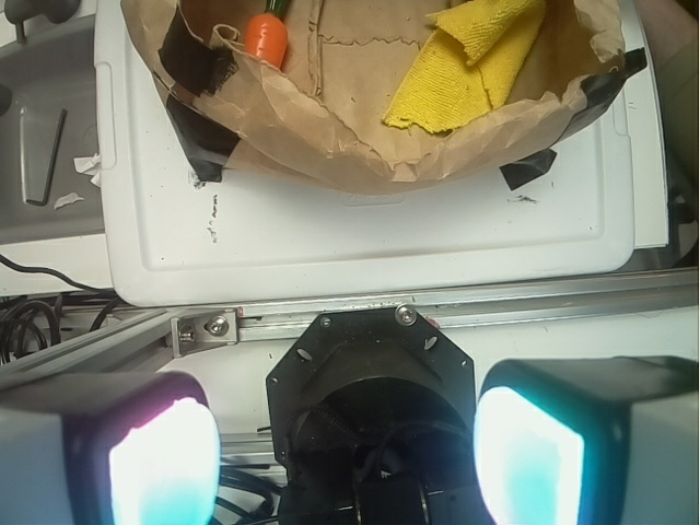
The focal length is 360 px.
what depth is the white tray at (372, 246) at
approx. 25.9 cm

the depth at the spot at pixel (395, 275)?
approx. 25.8 cm

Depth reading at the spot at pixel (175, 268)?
approx. 26.2 cm

